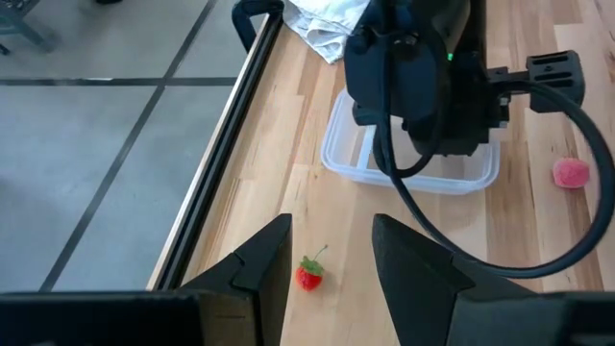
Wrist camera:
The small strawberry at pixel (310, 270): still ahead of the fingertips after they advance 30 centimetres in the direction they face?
No.
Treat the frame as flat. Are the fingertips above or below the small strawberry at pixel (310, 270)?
Above.
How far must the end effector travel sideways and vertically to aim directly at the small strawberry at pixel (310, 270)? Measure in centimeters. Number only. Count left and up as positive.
(1.0, -14.5)
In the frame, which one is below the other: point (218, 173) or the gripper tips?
The gripper tips.
